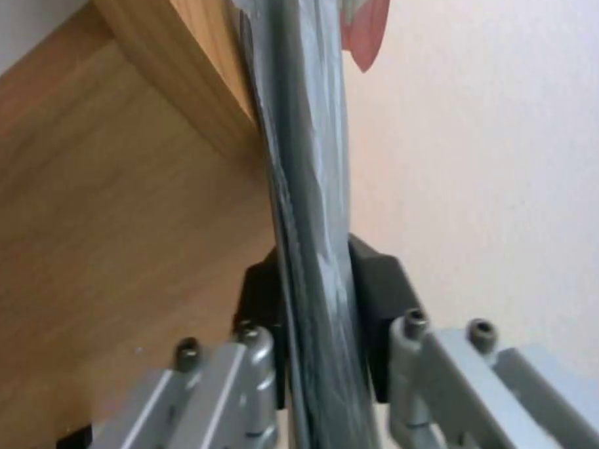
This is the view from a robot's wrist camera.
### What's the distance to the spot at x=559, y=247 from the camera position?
Roughly 31.1 cm.

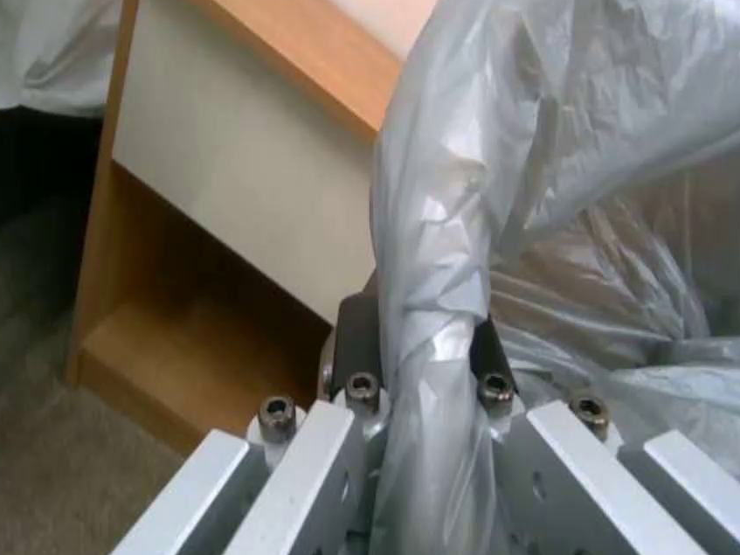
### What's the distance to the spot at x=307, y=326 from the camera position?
Roughly 77.1 cm.

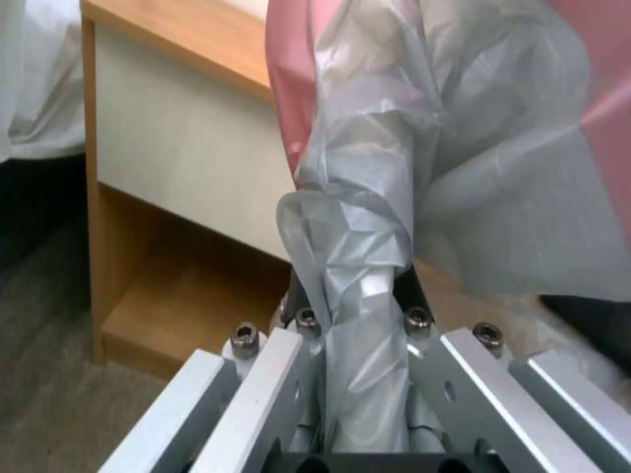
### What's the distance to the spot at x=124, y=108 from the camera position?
Roughly 37.1 cm.

